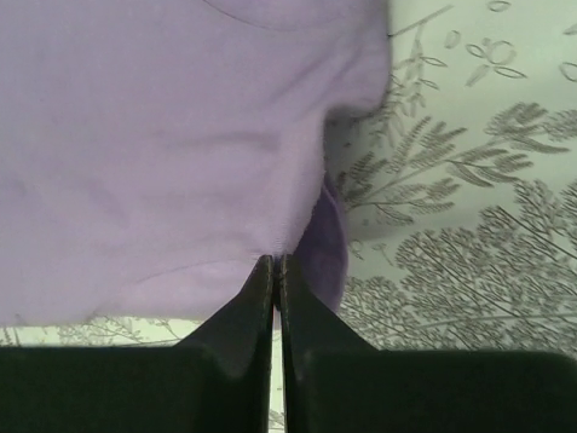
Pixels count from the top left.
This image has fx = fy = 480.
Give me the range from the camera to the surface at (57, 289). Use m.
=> 0.333 m
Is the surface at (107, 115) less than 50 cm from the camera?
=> Yes
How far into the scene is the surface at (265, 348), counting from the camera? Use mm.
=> 79 mm
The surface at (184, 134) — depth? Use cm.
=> 23.9 cm
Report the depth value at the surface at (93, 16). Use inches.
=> 9.6 in
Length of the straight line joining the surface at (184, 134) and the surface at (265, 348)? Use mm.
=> 179 mm
